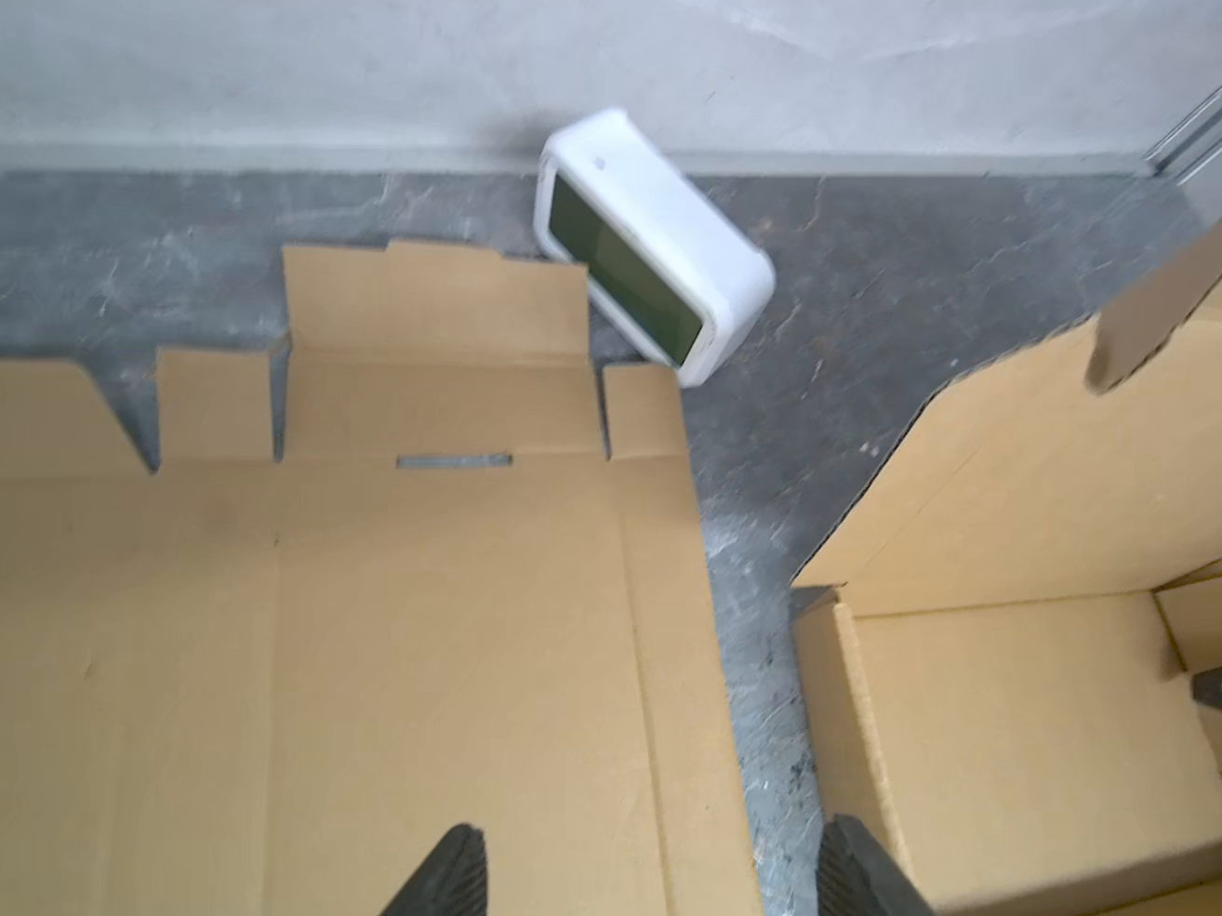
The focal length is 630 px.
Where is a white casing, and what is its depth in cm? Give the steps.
Location: (646, 200)
Edges: (546, 143), (741, 340)
Size in pixels = √((741 - 546)² + (340 - 143)²) = 277 px
Real size ≈ 13.4 cm
Depth = focal length · real size / size in pixels = 630 · 13.4 / 277 = 30.5 cm
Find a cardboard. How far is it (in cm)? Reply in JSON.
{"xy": [144, 708], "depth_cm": 25.3}
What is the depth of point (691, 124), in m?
0.449
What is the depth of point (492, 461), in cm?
32.8
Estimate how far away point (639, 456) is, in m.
0.350
